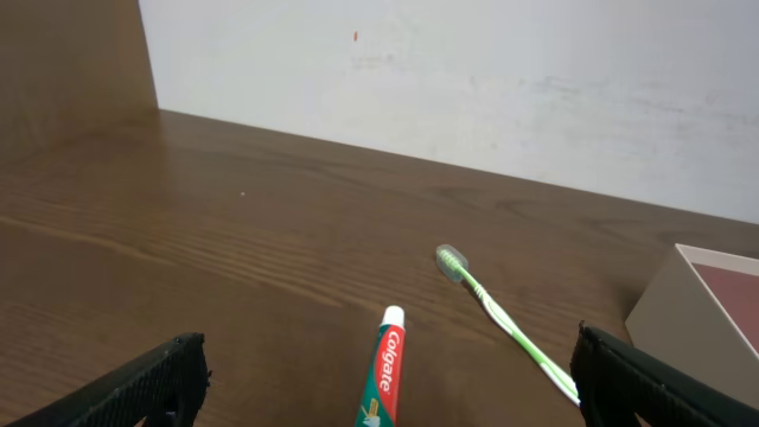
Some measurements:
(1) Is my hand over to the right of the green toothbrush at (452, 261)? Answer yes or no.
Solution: No.
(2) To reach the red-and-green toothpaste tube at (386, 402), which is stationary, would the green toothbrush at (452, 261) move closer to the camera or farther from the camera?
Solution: closer
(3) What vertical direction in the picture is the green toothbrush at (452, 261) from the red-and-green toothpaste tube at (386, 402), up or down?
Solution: up
